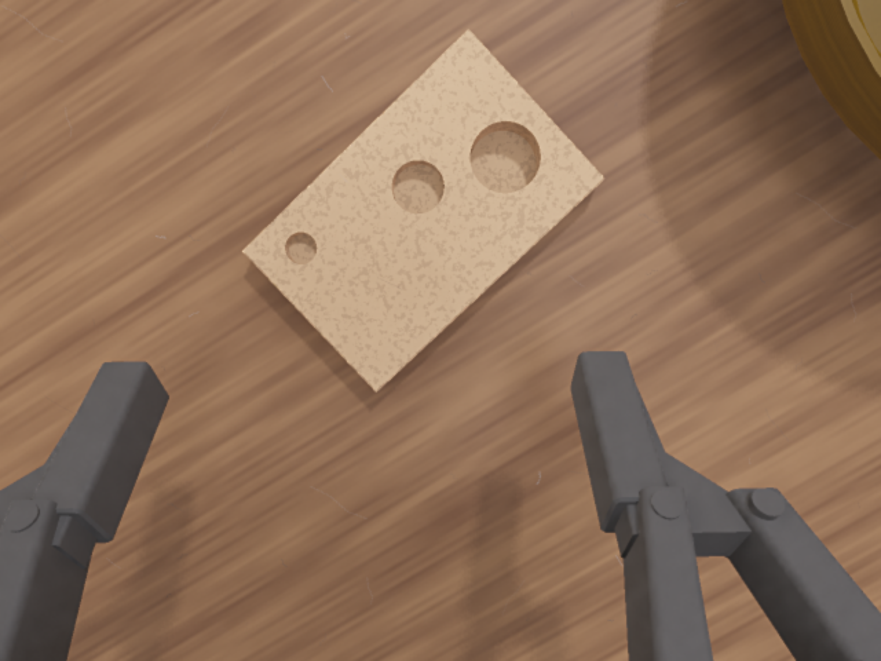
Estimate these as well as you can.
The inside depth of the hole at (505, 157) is 9 mm.
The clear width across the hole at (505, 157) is 19 mm.
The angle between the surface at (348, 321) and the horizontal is 0°.
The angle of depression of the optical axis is 85°.
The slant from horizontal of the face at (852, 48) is 88°.
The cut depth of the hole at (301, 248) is 4 mm.
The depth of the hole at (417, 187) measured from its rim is 6 mm.
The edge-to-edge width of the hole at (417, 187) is 14 mm.
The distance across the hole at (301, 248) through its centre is 9 mm.
